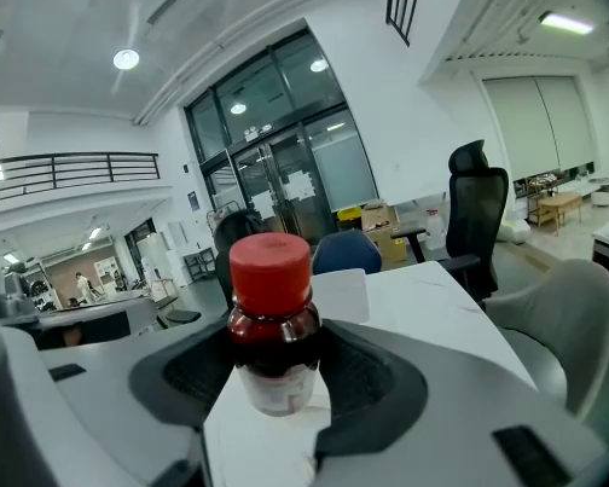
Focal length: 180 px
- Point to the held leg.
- I can't find the held leg in this picture.
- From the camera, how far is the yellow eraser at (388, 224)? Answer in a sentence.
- I can't answer that: there isn't a yellow eraser in the photo.
